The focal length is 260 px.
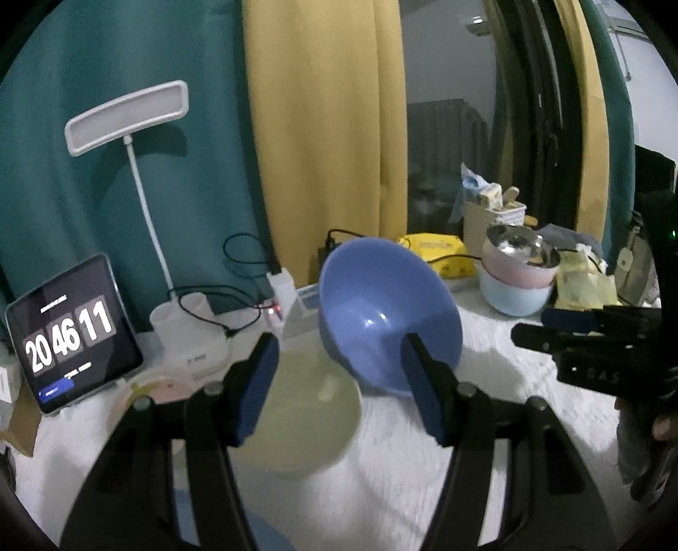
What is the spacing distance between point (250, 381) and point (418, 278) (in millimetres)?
251

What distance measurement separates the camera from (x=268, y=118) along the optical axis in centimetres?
27.0

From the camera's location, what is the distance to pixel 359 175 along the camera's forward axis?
0.35 meters

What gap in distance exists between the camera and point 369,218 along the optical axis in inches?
15.63

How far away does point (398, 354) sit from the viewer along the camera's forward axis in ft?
0.93

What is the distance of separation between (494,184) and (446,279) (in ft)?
0.65

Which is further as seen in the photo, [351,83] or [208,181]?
[208,181]

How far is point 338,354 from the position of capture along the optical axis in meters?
0.20

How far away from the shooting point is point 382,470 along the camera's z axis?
17.6 cm

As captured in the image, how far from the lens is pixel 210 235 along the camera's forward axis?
0.34 m

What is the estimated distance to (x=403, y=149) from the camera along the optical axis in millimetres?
352

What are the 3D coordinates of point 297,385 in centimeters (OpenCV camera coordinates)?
(-3.9, 11.0, 23.5)

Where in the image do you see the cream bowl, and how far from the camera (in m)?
(299, 418), 0.228 m

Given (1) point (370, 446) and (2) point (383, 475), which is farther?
(1) point (370, 446)

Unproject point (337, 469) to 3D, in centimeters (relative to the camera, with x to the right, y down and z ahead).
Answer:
(0.0, 17.3, 18.1)

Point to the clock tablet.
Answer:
(70,333)

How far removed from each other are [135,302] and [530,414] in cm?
45.9

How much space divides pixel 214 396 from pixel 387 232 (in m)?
0.39

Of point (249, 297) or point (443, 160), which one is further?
point (443, 160)
